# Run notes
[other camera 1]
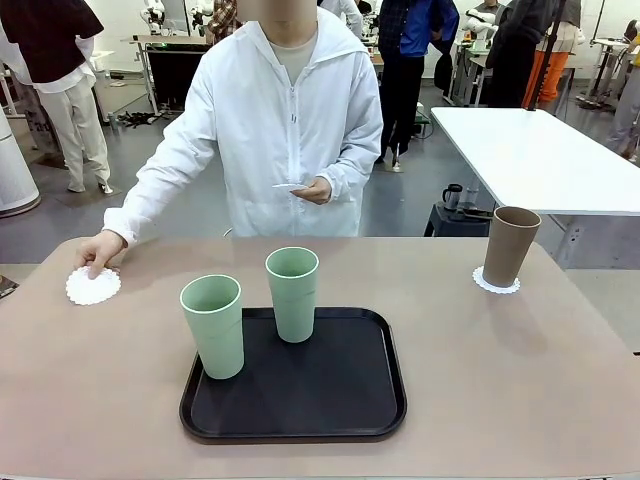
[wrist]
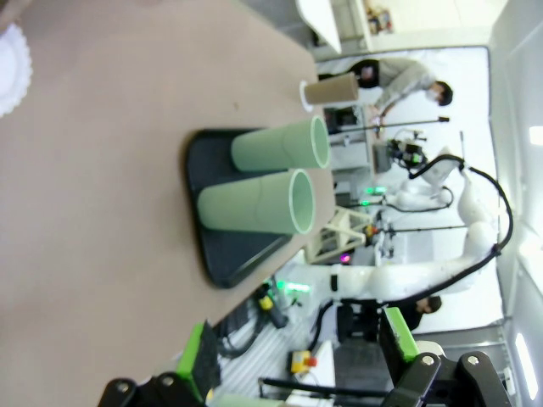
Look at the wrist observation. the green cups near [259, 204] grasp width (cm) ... 7
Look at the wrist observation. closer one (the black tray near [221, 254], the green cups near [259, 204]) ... green cups
